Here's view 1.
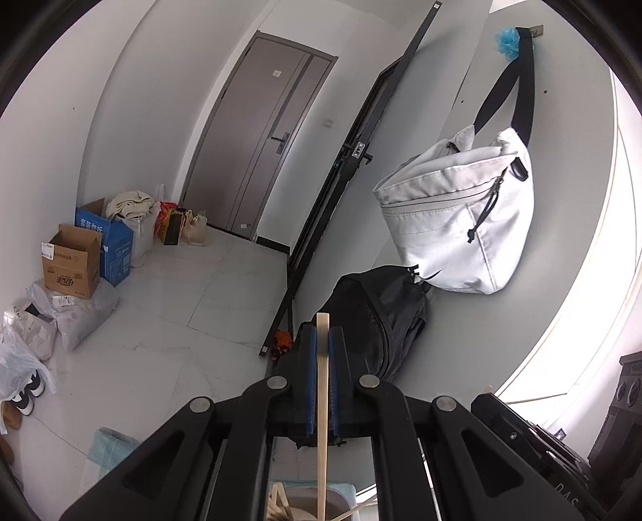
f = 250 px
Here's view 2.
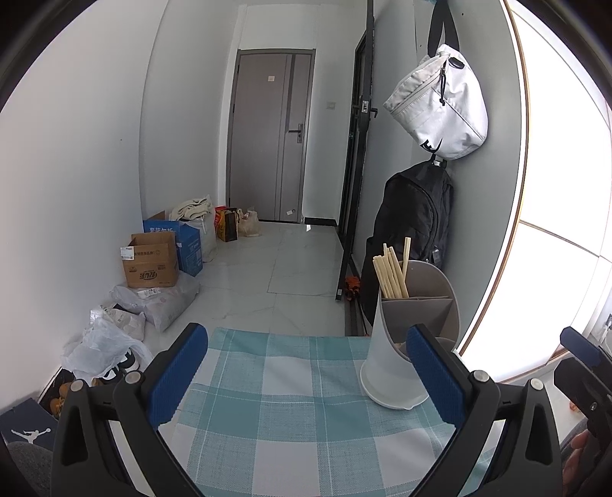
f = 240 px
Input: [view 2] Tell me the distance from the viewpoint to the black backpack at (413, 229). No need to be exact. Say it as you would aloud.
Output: Four hundred seventy-nine millimetres
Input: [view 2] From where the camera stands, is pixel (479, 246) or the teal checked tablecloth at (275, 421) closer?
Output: The teal checked tablecloth at (275, 421)
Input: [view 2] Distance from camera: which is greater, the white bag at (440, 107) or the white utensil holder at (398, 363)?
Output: The white bag
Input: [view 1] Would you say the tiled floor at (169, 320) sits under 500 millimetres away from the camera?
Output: No
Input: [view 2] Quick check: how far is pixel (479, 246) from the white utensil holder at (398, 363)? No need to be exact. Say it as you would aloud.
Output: Three hundred fifty millimetres
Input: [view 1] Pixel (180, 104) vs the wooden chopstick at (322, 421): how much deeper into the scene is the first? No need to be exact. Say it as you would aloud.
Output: One thousand one hundred sixty-four millimetres
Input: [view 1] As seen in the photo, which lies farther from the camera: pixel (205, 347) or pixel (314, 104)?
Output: Pixel (314, 104)
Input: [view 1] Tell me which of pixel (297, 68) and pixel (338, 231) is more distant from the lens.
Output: Pixel (297, 68)
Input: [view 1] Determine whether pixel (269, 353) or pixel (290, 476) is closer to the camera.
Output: Pixel (290, 476)
